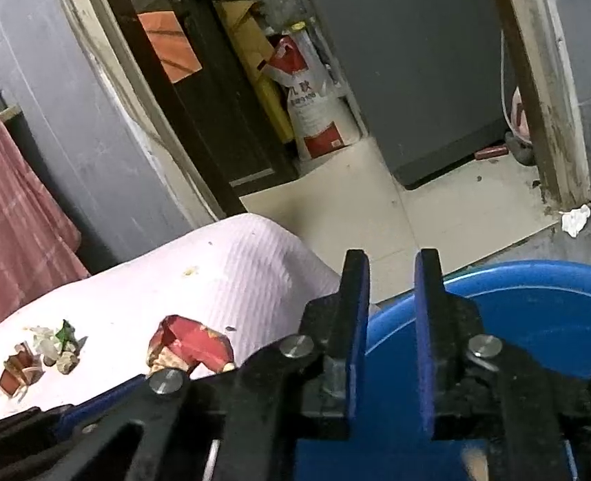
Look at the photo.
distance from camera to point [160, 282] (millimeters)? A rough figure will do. approx. 340 mm
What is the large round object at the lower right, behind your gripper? A blue plastic tub or bin
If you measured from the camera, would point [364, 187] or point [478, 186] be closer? point [478, 186]
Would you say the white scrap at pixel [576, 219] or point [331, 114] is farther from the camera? point [331, 114]
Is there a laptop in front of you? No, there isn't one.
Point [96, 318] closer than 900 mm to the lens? yes
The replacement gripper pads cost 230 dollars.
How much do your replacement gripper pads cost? 230 dollars
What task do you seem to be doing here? I seem to be picking up bits of litter from a pale cloth-covered surface and putting them in a container.
